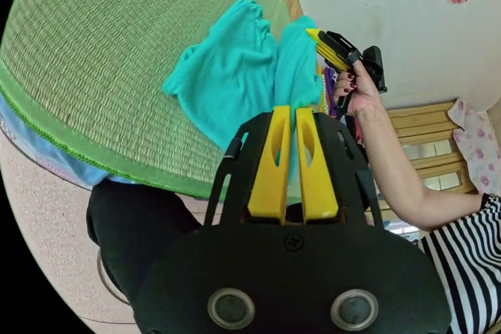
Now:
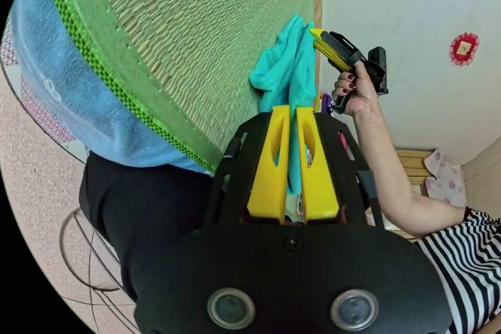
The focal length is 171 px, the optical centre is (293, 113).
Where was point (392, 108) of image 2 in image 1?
[398, 67]
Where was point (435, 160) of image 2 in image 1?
[459, 110]
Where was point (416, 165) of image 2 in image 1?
[440, 120]
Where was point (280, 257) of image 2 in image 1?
on the gripper
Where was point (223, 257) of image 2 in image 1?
on the gripper
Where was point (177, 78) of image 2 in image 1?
[77, 111]
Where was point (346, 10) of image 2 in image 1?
out of view
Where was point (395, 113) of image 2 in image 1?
[405, 69]
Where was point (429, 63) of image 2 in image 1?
[425, 7]
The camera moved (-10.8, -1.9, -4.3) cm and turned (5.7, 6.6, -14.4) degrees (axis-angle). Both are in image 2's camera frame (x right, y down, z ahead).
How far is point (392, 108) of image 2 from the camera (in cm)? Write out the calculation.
Match in image 1: (398, 67)
Lens distortion: too large to triangulate
Estimated depth ≈ 157.8 cm
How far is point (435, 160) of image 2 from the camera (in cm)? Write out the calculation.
Match in image 1: (459, 110)
Lens distortion: too large to triangulate
Estimated depth ≈ 188.6 cm
